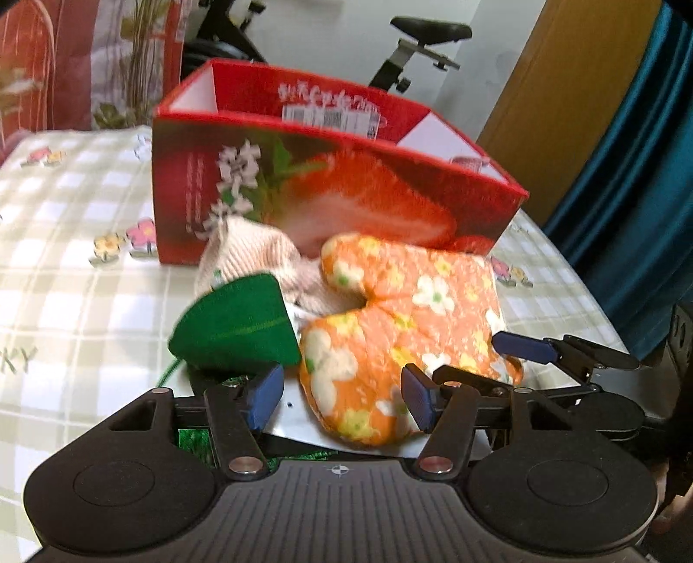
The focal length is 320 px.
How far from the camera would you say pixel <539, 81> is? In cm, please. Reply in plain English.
From the viewpoint of this photo, pixel <539, 81> is 52.0 cm away.
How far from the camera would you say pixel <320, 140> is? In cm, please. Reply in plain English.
From the viewpoint of this photo, pixel <320, 140> is 18.4 cm away.
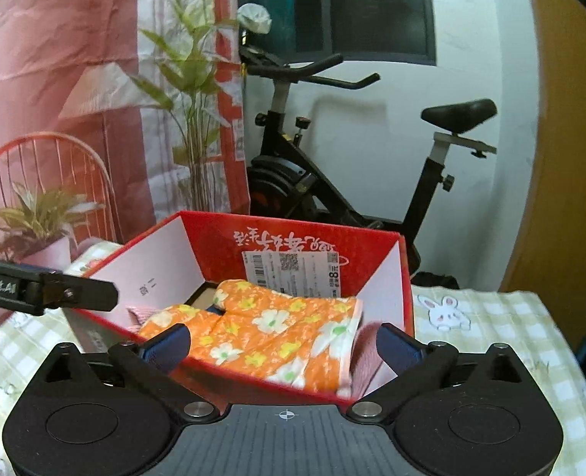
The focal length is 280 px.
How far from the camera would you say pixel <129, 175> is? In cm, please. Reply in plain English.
From the viewpoint of this photo, pixel <129, 175> is 62.3 cm away.
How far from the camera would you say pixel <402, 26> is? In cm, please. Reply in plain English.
From the viewpoint of this photo, pixel <402, 26> is 93.9 cm away.
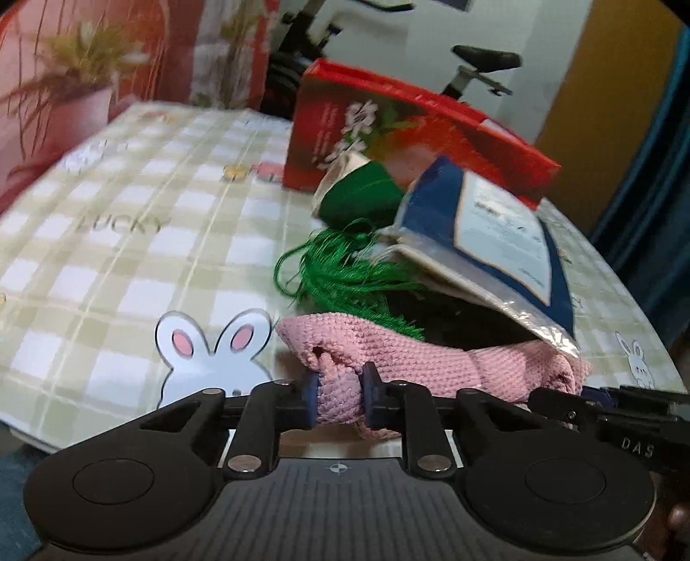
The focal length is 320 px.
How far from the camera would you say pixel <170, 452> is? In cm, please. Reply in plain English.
From the viewpoint of this photo, pixel <170, 452> is 5.8 cm away.
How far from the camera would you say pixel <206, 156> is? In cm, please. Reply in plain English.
From the viewpoint of this photo, pixel <206, 156> is 34.2 cm away.
